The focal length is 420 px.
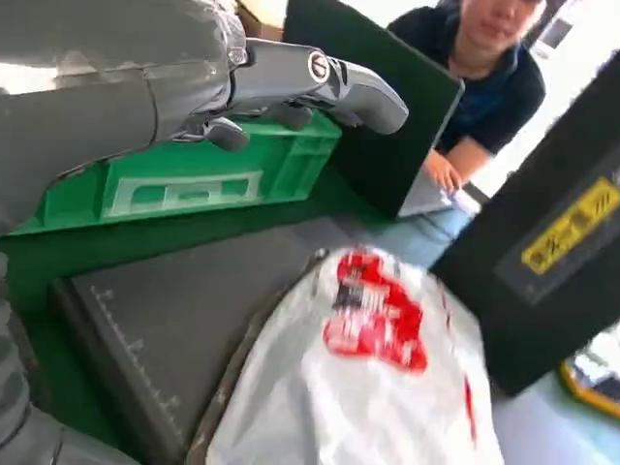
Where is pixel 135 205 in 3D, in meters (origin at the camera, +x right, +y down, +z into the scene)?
(-0.185, -0.028, 0.436)

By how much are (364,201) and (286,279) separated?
33.4 centimetres

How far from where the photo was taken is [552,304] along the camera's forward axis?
389mm

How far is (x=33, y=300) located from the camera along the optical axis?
32.6 cm

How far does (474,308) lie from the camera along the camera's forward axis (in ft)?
1.45

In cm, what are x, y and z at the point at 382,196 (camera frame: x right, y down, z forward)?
(12.1, -6.1, 70.0)

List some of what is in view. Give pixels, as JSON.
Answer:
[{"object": "parcel", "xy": [371, 368]}]

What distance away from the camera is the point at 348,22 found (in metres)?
0.66

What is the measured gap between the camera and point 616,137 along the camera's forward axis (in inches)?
13.25

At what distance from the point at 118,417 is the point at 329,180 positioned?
0.52 m

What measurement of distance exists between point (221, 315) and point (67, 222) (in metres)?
0.18

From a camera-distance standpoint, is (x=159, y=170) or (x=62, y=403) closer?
(x=62, y=403)

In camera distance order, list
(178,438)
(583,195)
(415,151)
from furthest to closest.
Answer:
1. (415,151)
2. (583,195)
3. (178,438)

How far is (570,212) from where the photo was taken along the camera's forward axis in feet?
1.21

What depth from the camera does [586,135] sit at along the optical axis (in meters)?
0.35

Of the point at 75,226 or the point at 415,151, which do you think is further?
the point at 415,151

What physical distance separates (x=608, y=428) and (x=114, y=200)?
0.56 metres

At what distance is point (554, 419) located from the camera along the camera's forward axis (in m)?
0.40
